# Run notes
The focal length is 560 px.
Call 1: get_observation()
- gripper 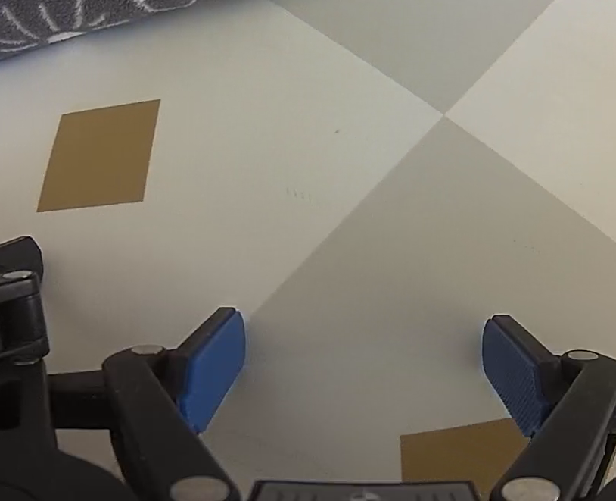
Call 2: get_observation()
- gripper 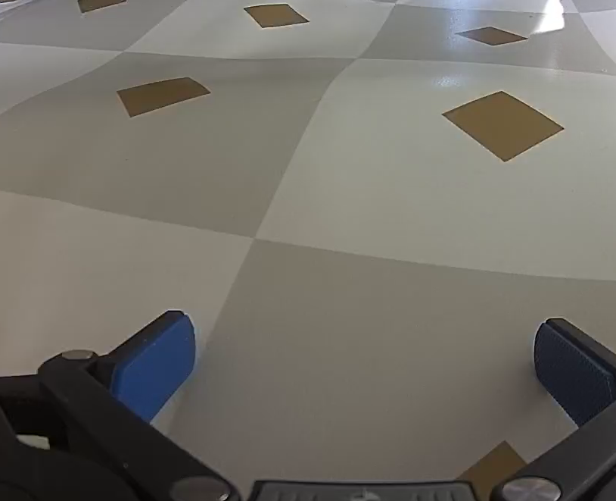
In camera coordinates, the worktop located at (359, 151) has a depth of twenty-three centimetres.
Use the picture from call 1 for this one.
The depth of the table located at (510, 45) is twenty centimetres.
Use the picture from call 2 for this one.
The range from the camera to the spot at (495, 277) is seventeen centimetres.
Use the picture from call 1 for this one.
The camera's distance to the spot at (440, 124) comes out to nineteen centimetres.
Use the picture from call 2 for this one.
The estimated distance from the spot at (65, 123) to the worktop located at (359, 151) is fifteen centimetres.
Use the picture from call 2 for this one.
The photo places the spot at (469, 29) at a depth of forty centimetres.
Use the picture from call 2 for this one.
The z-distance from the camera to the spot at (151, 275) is eighteen centimetres.
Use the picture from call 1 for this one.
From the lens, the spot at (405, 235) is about eighteen centimetres away.
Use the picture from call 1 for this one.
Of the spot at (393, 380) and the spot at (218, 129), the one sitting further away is the spot at (218, 129).
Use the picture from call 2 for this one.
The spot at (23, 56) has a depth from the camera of thirty-seven centimetres.
